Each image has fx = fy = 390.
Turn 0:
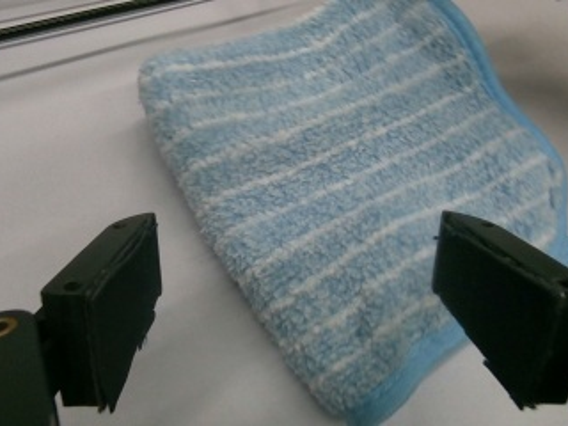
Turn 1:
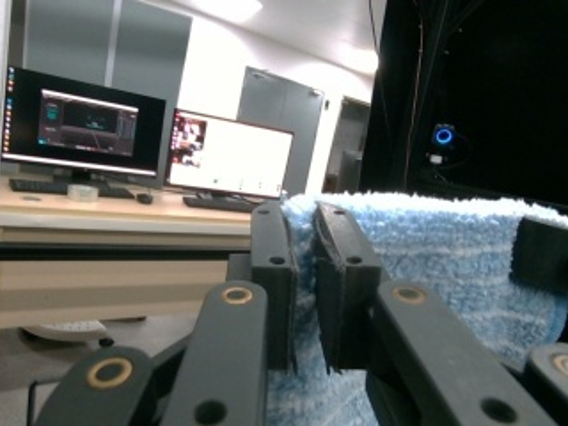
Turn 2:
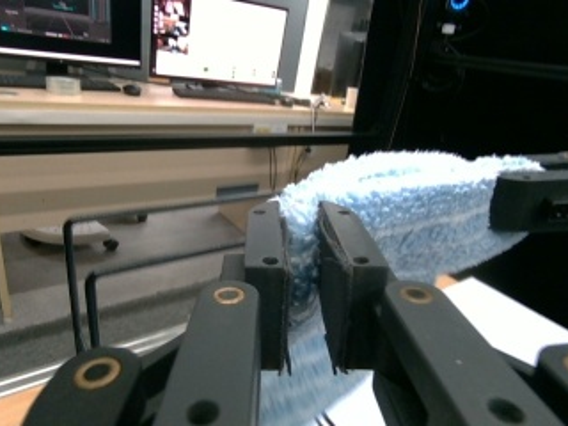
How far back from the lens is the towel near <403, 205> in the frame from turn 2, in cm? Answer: 12.2 cm.
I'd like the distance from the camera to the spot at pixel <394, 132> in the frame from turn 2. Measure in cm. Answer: 152.7 cm.
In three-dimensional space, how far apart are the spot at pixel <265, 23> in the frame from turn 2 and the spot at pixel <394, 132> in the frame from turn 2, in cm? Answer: 77.2 cm.
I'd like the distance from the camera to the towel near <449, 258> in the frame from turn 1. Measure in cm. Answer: 14.1 cm.
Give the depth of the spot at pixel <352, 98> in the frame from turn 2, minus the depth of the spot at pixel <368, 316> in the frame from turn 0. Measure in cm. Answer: 193.8 cm.
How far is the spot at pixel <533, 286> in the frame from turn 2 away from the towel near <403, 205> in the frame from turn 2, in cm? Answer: 145.7 cm.
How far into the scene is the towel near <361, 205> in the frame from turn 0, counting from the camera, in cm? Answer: 14.5 cm.
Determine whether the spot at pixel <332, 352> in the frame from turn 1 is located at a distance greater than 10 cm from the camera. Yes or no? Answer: No.
